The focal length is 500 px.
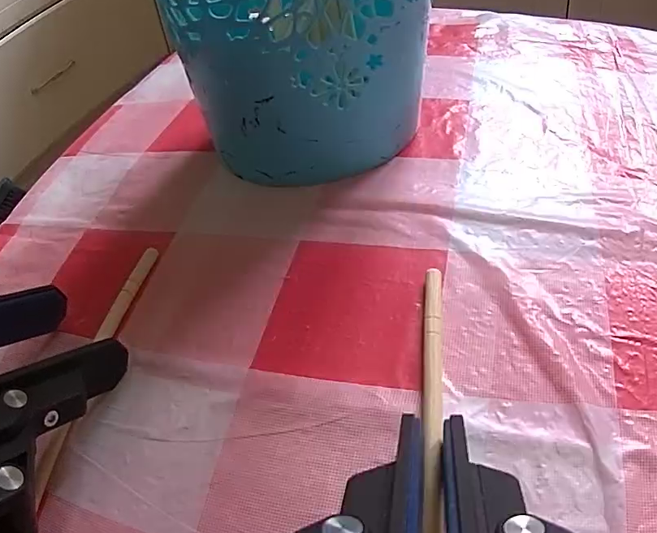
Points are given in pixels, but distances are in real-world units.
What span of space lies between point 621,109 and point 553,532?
23.1 centimetres

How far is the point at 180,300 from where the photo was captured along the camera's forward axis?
177 mm

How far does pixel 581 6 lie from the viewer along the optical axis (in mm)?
763

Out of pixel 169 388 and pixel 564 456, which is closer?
pixel 564 456

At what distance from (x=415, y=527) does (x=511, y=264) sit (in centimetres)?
10.8

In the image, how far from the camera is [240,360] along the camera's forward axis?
154mm

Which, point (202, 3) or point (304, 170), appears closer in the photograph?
point (202, 3)

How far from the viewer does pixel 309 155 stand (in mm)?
199

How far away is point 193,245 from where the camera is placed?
19.6cm

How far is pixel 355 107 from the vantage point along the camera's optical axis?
0.19 m

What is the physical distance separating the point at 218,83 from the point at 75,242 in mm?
100

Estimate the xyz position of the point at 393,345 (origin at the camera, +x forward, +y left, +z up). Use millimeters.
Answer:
(149, -19, -24)

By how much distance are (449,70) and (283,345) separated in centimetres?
19.7

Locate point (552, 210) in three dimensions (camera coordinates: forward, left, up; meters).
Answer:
(0.177, -0.085, 0.023)

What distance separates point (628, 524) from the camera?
0.10 meters

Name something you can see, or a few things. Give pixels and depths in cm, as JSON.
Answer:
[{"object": "blue basket", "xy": [300, 4], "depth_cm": 14.9}]

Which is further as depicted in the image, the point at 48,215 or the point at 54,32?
the point at 54,32

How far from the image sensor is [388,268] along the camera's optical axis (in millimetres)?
171
